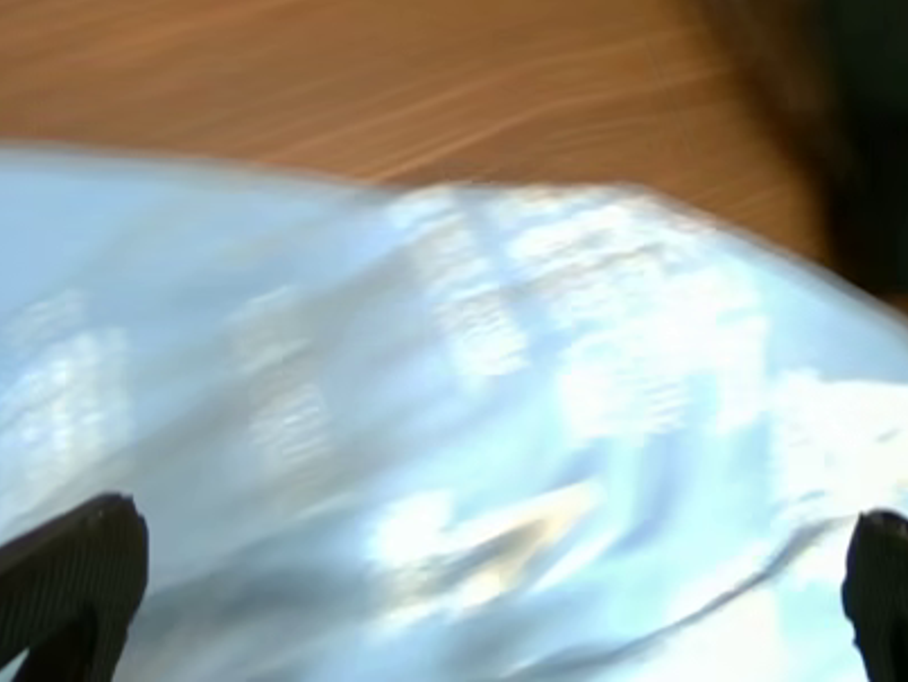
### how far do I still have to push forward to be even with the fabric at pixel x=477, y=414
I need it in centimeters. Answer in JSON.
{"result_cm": 14.1}

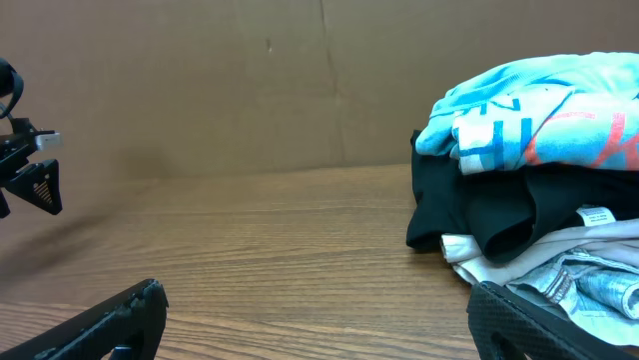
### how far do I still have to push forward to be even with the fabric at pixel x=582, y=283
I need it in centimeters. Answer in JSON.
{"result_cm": 14.7}

